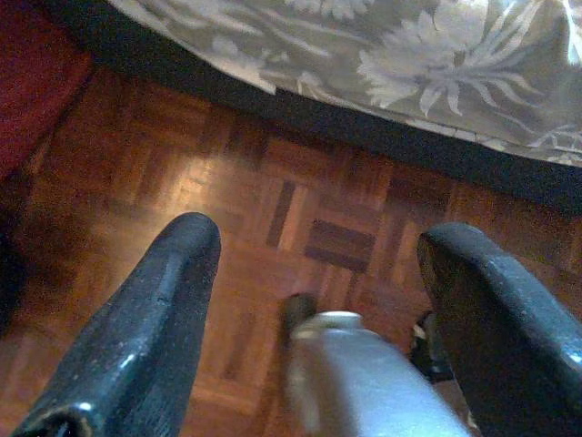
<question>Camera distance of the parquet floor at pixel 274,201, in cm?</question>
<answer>69.6</answer>
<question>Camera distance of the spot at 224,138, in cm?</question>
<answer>69.5</answer>
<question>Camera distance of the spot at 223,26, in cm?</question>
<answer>43.1</answer>
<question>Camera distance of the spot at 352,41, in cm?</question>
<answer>39.9</answer>
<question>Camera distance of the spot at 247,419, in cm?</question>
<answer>66.0</answer>
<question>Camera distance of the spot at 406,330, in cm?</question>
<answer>70.1</answer>
